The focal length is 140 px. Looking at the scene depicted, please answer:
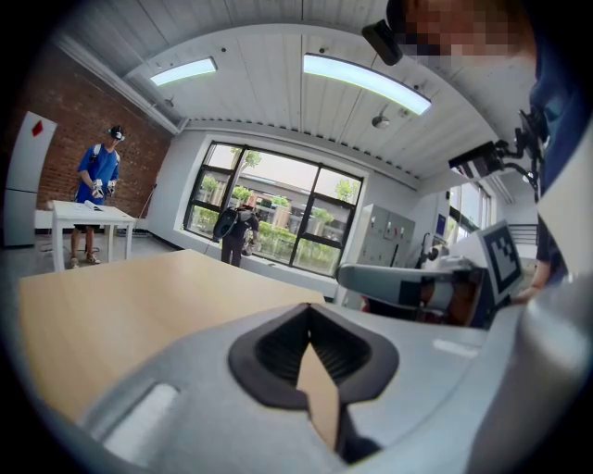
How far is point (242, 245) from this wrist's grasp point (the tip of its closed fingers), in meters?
2.08

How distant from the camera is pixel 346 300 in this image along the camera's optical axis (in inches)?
75.75

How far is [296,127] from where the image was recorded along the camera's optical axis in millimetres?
2040

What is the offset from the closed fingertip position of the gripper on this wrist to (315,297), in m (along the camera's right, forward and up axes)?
(0.071, 0.673, -0.325)

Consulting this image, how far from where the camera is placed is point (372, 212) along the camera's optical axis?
1.90 metres

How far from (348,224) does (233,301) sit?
2.45 m

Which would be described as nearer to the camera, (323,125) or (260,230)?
(323,125)

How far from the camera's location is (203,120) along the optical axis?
6.852 ft

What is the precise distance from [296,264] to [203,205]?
90.52 inches

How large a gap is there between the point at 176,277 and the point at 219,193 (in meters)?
2.62

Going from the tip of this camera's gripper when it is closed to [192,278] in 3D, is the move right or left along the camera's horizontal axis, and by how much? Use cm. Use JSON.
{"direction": "left", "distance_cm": 52.8}

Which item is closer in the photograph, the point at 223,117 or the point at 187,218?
the point at 223,117

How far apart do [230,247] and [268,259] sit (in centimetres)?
83.7

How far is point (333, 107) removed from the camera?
1431 mm

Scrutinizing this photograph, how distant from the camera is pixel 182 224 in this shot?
2452mm

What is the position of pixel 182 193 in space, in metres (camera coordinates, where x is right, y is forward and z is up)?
(-2.407, 2.238, 0.837)

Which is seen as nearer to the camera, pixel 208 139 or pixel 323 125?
pixel 323 125

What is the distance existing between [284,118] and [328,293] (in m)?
3.08

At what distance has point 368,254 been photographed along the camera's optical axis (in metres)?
1.93

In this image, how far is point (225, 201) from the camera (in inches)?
99.00

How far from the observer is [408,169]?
6.948 feet

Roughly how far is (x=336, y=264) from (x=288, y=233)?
1.11 metres

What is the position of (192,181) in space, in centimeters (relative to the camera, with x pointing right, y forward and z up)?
(-232.4, 238.4, 111.2)

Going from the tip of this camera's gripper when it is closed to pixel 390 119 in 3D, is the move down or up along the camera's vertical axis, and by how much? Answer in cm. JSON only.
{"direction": "up", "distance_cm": 150.7}

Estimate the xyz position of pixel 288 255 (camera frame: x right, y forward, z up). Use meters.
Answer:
(-0.260, 2.621, -0.396)
